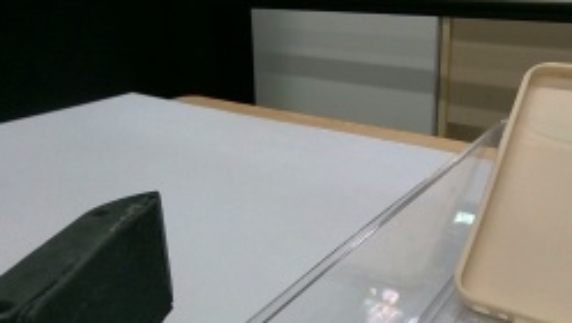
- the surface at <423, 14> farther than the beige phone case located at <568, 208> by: 36 inches
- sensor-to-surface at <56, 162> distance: 19 inches
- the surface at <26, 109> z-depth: 57 inches
